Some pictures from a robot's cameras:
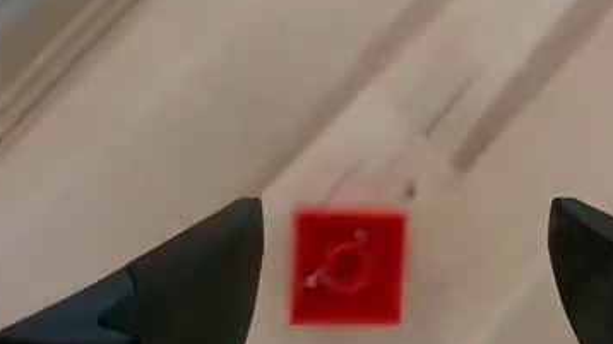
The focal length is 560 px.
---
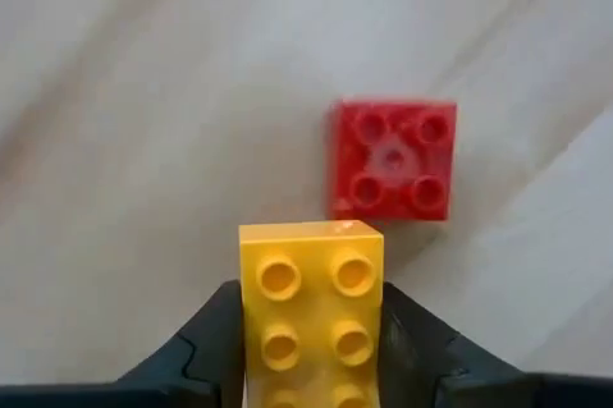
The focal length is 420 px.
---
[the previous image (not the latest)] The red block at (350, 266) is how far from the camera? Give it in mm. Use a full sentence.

From the look of it, the red block at (350, 266) is 175 millimetres from the camera.

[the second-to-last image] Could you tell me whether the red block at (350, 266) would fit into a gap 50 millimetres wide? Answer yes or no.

Yes.

